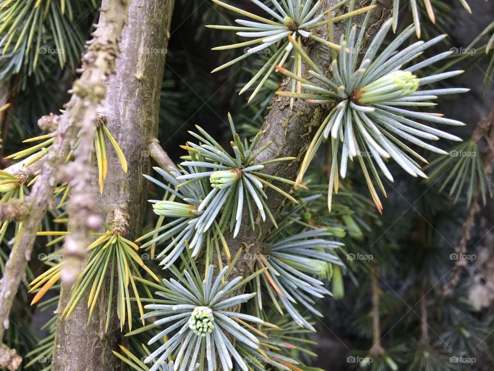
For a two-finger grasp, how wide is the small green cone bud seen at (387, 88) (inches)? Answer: Roughly 0.2 inches.
